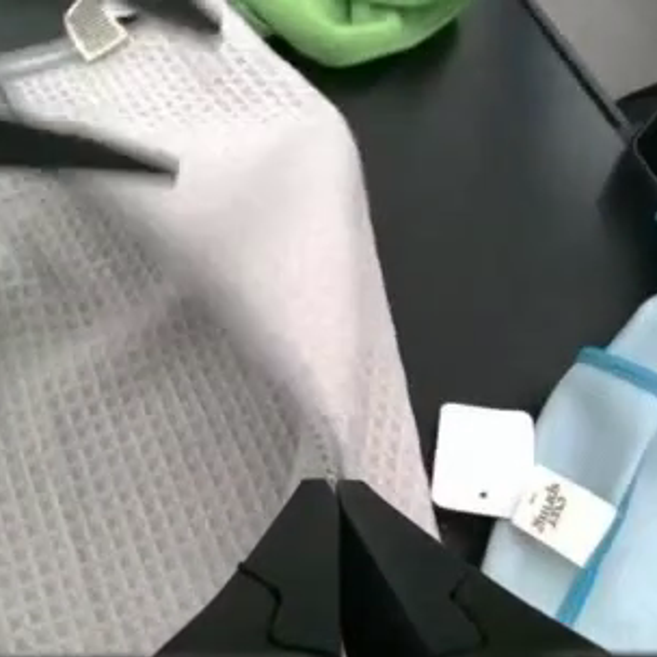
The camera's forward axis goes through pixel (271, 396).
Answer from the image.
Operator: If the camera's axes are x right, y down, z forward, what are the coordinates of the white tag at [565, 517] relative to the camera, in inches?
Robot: (4.1, 1.7, 9.7)
